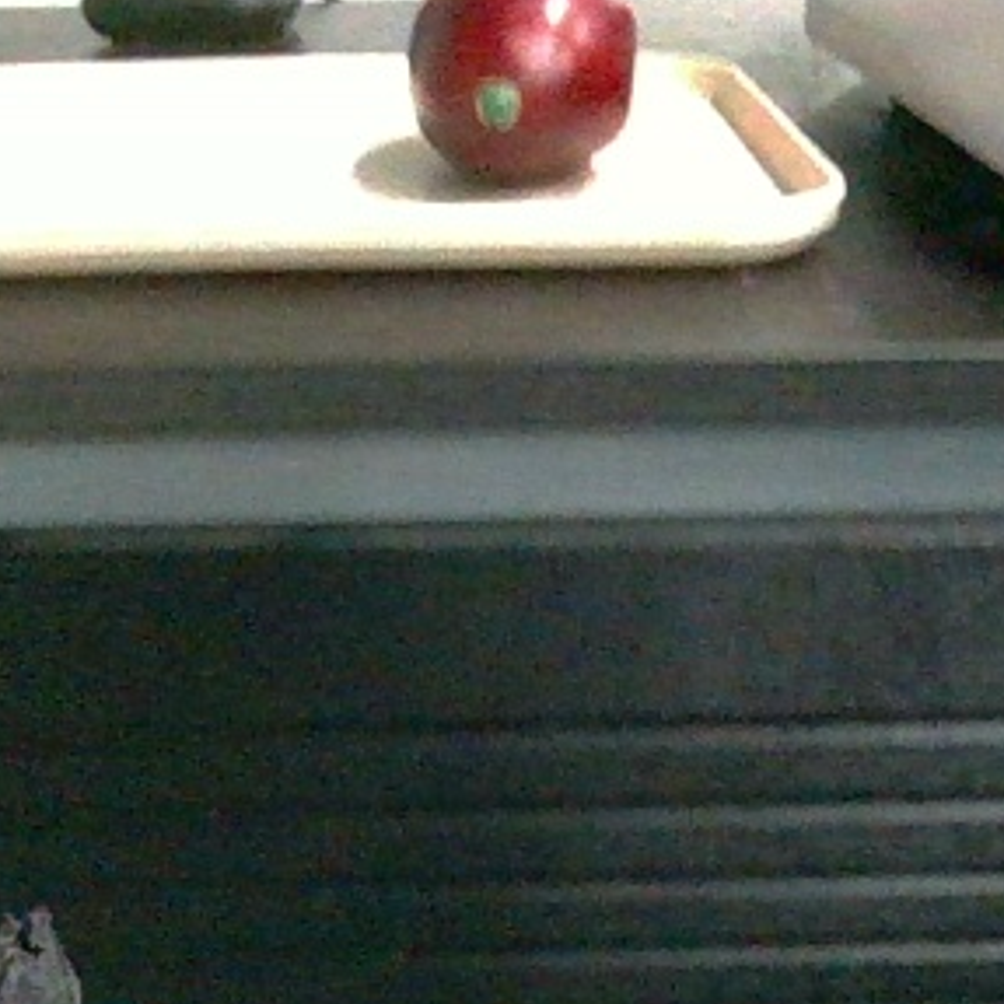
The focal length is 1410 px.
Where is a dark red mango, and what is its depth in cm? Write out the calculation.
Pixel: (519, 71)
Endpoints: (411, 71), (634, 71)
Span in pixels = 634 - 411 = 223 px
Physical span: about 6.0 cm
Depth = focal length * physical span / span in pixels = 1410 * 6.0 / 223 = 37.9 cm
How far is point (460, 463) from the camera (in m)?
0.29
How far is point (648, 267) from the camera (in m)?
0.32
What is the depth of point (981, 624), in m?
0.31
